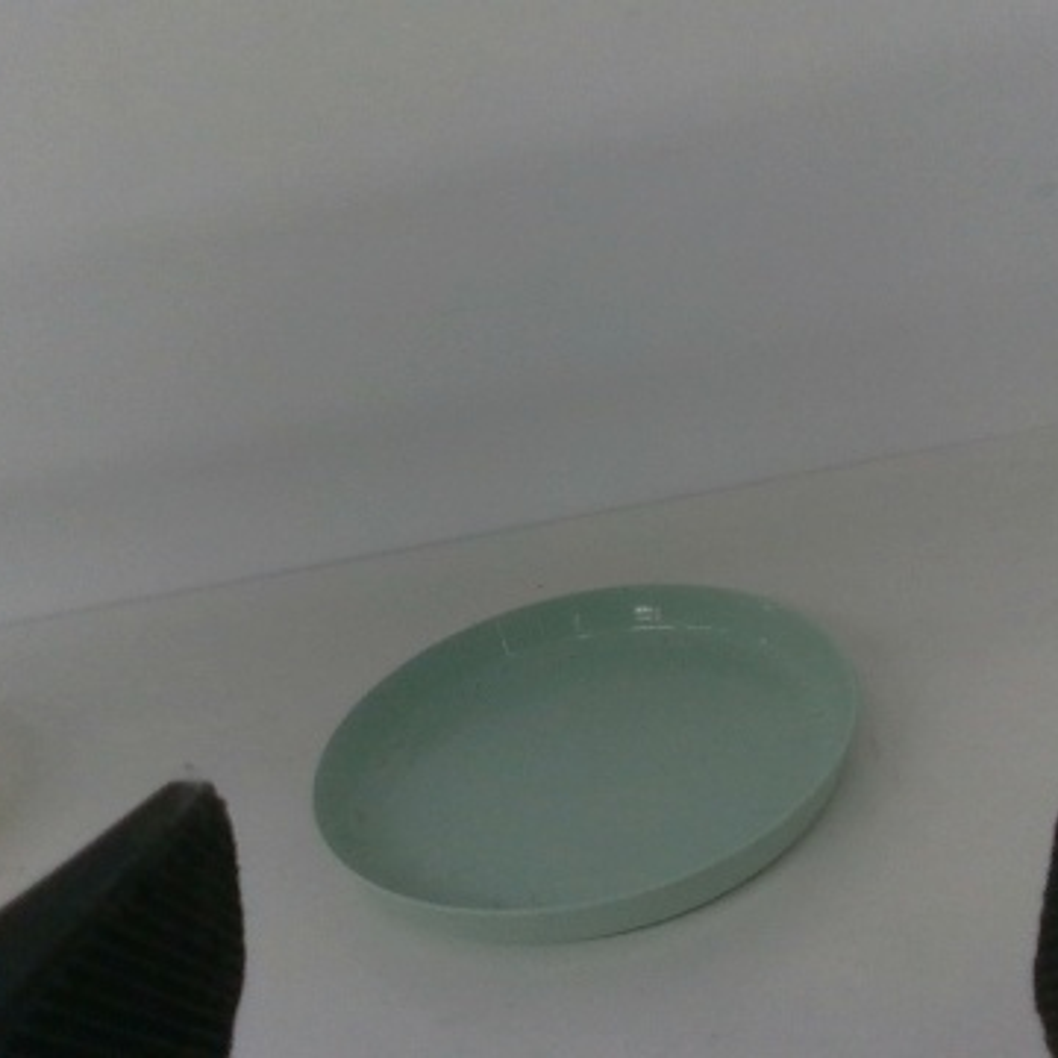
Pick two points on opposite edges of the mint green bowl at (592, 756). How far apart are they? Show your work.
True span ~ 18.1 cm
Edges: (322, 832), (858, 698)
Span in pixels = sqrt((858 - 322)**2 + (832 - 698)**2) = 552 px
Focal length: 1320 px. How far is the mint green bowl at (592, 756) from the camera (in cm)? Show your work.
Distance from the camera = focal length * true span / span in pixels = 1320 * 18.1 / 552 = 43.3 cm
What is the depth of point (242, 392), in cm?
62.4
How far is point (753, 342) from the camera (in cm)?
61.1
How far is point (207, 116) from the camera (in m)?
0.571
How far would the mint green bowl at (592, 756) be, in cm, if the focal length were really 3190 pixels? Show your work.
Distance from the camera = focal length * true span / span in pixels = 3190 * 18.1 / 552 = 104.6 cm
